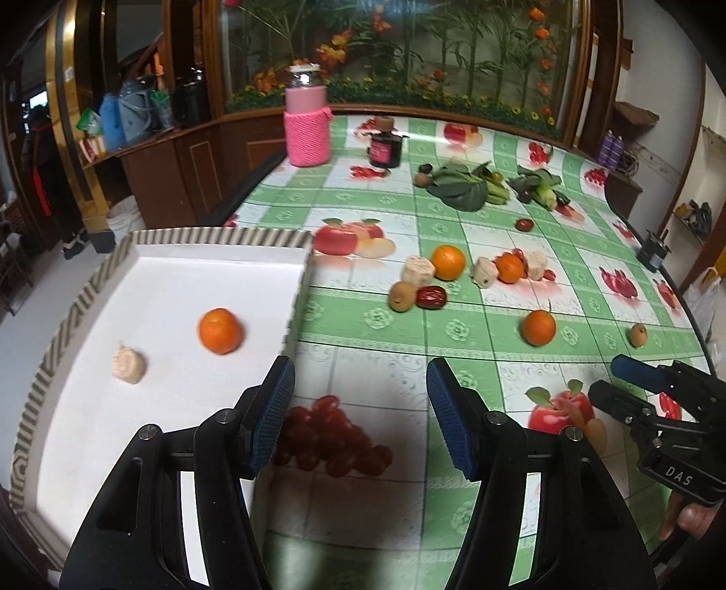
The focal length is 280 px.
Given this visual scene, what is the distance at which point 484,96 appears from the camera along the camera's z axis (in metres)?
1.007

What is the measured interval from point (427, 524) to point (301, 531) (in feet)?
0.244

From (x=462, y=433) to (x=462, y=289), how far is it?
202 millimetres

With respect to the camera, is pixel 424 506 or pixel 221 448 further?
pixel 424 506

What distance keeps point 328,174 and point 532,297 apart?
14.00 inches

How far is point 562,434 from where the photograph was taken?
62 millimetres

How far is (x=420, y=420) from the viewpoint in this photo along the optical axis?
0.558 ft

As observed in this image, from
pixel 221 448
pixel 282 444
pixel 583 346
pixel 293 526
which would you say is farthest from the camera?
pixel 583 346

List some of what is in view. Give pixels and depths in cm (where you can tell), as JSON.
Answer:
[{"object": "pale chunk", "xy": [128, 364], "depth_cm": 15.5}, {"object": "stem", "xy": [550, 306]}]

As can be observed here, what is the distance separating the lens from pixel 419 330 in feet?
0.730

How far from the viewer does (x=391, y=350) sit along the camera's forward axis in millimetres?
209

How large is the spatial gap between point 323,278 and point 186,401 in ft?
0.533

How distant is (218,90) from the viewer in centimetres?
93.7

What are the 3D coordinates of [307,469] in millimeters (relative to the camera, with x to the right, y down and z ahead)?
(-32, 106, 147)

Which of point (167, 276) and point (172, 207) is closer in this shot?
point (167, 276)

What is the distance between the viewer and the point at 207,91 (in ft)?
3.010

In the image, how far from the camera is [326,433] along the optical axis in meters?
0.164

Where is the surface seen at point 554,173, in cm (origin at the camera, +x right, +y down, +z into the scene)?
(47.0, -29.8, 50.7)
